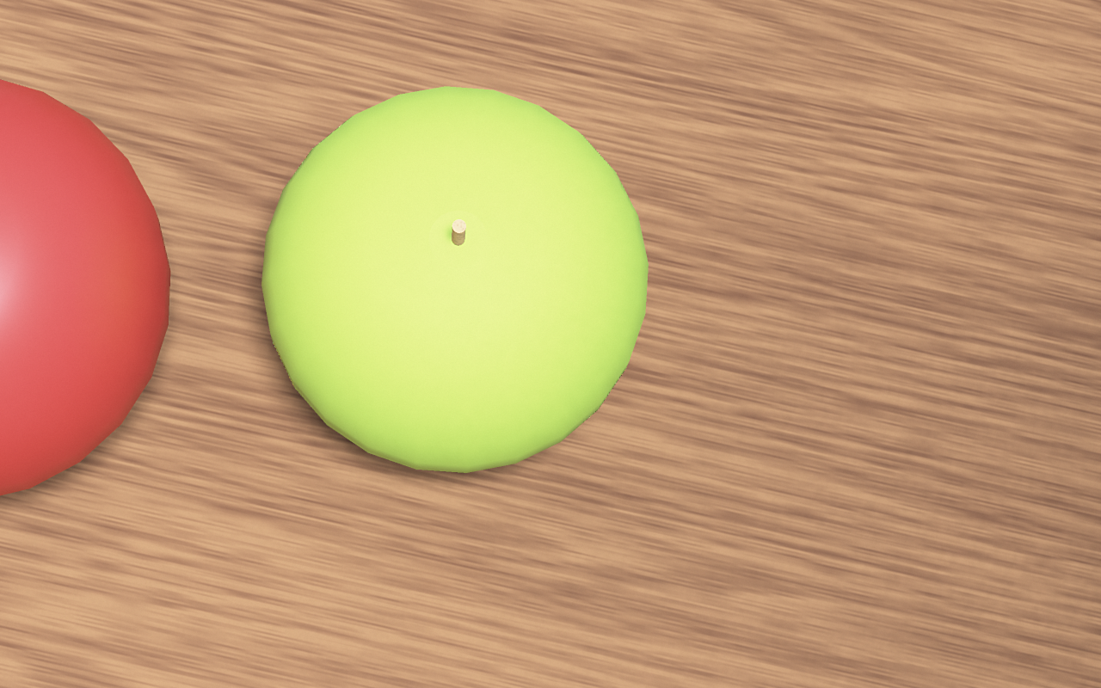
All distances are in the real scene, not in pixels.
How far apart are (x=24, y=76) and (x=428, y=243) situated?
4.74 inches

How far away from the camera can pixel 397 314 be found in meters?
0.490

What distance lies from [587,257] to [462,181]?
27 mm

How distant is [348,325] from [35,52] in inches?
4.54

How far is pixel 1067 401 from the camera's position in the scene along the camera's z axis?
56.1 cm

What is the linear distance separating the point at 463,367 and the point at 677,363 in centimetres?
7.9

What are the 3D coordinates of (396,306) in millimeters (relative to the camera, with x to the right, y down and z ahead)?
(-28, -7, 490)

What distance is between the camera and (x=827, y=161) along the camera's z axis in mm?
568

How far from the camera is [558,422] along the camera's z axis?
50.8 centimetres

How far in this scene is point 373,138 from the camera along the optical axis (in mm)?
502

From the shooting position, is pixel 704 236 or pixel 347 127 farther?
pixel 704 236

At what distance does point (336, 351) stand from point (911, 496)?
0.431 feet

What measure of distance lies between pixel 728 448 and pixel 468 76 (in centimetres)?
9.6

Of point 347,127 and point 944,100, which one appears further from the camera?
point 944,100

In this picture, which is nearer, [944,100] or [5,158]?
[5,158]

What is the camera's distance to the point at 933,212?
56.7cm

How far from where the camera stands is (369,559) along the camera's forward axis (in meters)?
0.547

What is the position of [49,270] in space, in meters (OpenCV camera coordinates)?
(-0.090, -0.013, 0.484)

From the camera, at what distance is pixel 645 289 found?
1.704 feet

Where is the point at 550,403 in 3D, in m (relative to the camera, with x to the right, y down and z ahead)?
(0.000, 0.011, 0.502)

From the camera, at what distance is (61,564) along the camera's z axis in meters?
0.544
